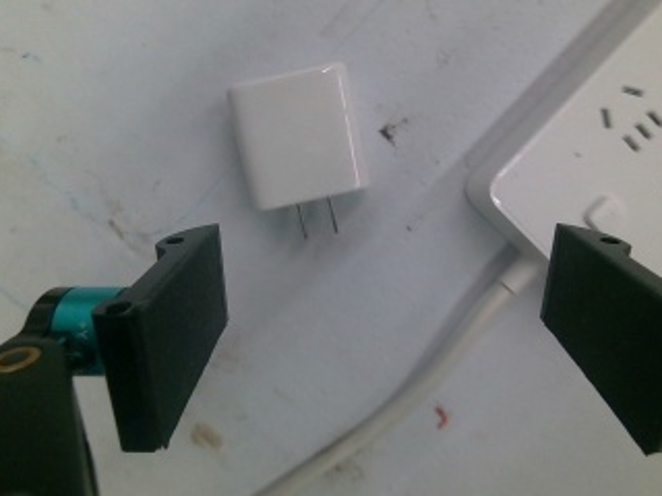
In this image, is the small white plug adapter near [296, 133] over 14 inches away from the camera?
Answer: No
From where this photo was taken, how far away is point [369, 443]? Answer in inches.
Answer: 8.4 inches
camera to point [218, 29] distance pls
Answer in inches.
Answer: 7.5 inches
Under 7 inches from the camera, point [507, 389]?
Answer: No
